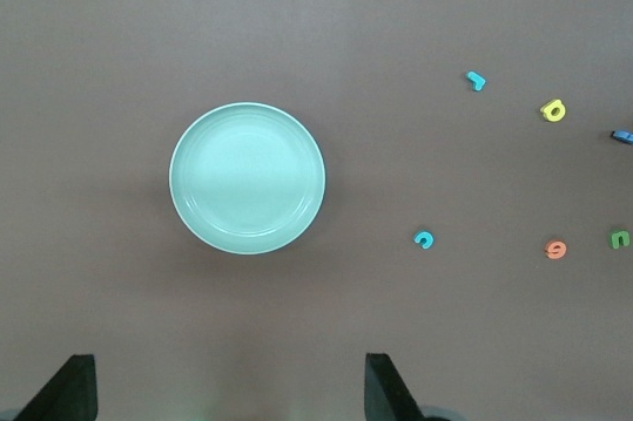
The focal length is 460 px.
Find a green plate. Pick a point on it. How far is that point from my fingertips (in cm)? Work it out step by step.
Where the fingertips would meet: at (232, 363), depth ≈ 16.4 cm
Green plate: at (248, 169), depth ≈ 59.4 cm
Forward = object depth − fingertip depth = 59.4 − 16.4 = 43.0 cm
Right of the fingertips ≈ -0.6 cm
Down from the fingertips ≈ -9.1 cm
Total distance = √(forward² + right² + down²) = √(43.0² + (-0.6)² + (-9.1)²) = 44.0 cm
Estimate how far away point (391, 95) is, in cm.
57.8
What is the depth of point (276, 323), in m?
0.656
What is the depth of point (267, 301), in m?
0.647
